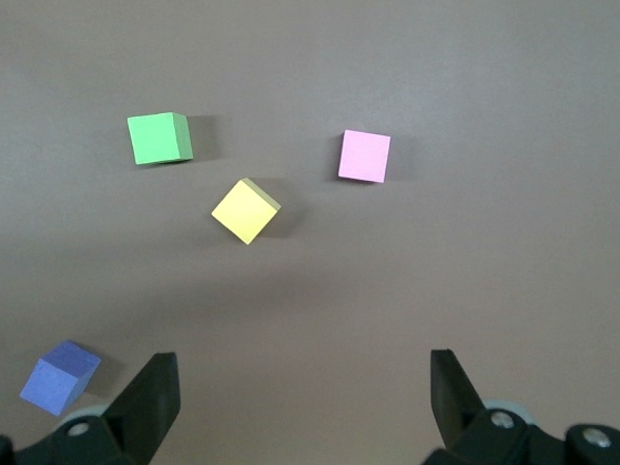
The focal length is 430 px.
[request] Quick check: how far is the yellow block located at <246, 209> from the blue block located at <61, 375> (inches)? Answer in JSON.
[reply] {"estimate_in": 13.4}
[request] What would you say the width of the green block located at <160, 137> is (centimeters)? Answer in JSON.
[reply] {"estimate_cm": 7.3}
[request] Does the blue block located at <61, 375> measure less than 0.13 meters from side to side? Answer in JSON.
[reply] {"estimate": true}
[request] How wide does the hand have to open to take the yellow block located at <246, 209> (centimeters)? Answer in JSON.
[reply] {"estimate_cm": 6.3}
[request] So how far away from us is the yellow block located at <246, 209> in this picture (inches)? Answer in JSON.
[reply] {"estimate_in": 21.8}
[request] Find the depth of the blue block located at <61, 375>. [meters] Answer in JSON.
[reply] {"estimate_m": 0.573}
